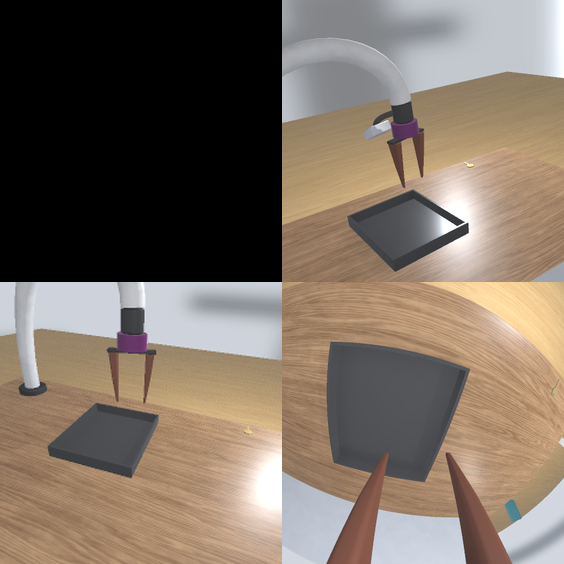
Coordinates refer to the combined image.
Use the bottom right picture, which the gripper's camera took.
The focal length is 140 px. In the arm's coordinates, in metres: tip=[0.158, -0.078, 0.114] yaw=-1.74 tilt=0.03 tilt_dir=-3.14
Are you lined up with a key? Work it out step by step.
Key: at (555, 389)
Going straight down, the gripper lands at: (415, 414)
Offset right in the picture ≈ 0.326 m
Offset up in the picture ≈ 0.073 m
Picture right, in the arm's axes = (cos(yaw), sin(yaw)) = (cos(-1.74), sin(-1.74)) = (-0.168, -0.986)
Picture up, in the arm's axes = (-sin(yaw), cos(yaw)) = (0.986, -0.168)
Move = offset right × picture right + offset up × picture up = 0.326 × (-0.168, -0.986) + 0.073 × (0.986, -0.168) = (0.017, -0.334) m
Target = tip + move = (0.158, -0.078) + (0.017, -0.334) = (0.175, -0.412) m
Distance to move = √(0.017² + (-0.334)²) = 0.334 m
Lined up (within 0.02 m)? 0.334 ≥ 0.02, so no
